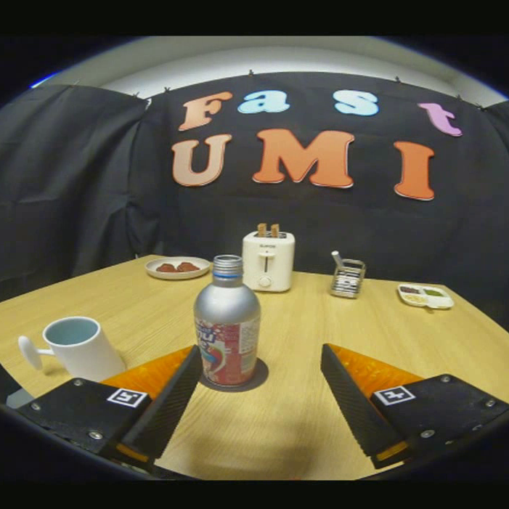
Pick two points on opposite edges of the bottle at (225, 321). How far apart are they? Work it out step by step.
Real size ~ 6.0 cm
Endpoints: (195, 324), (260, 318)
Size in the image = sqrt((260 - 195)**2 + (324 - 318)**2) = 65 px
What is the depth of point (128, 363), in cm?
26.7
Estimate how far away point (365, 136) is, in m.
0.628
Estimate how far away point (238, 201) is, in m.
0.844
